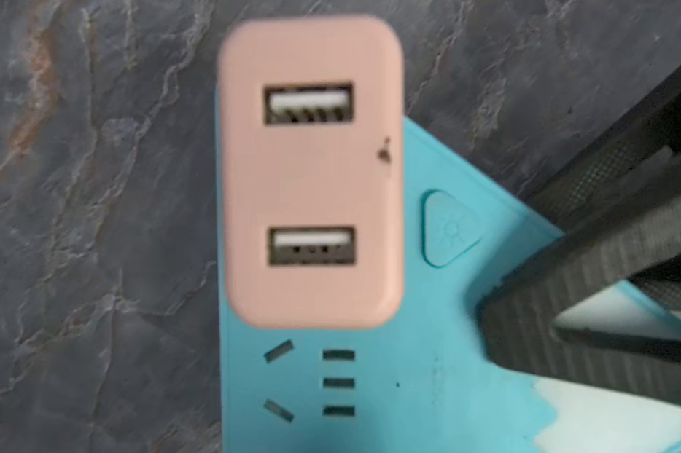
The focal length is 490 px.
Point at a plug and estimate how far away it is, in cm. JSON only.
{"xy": [309, 73], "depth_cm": 6.6}
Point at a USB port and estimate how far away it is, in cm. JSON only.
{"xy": [309, 245], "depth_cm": 6.8}
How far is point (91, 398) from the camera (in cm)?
14.4
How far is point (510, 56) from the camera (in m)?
0.163
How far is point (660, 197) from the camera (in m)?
0.080
